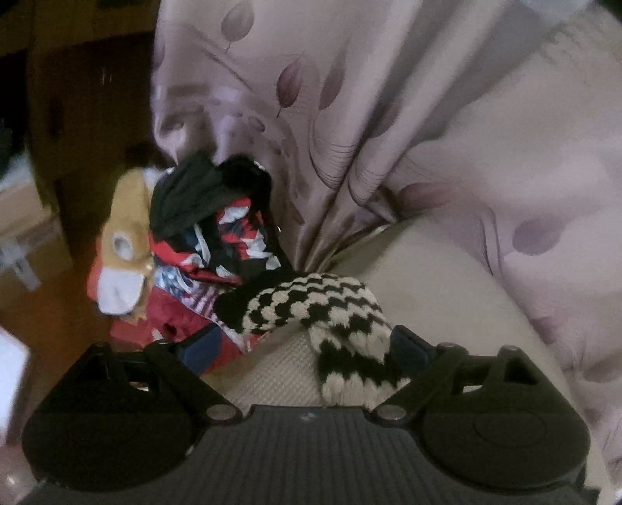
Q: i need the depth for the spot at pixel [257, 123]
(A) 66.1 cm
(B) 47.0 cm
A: (B)
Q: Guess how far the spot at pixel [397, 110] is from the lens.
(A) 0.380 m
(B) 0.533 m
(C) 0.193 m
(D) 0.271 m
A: (D)
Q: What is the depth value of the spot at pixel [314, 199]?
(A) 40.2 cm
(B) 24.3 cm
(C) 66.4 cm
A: (A)
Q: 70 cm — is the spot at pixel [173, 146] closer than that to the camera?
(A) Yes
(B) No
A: (A)
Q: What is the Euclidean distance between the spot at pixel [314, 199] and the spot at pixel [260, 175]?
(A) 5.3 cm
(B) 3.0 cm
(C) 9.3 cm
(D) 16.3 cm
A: (D)
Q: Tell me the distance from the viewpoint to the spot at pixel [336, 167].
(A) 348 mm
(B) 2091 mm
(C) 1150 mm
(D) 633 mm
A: (A)
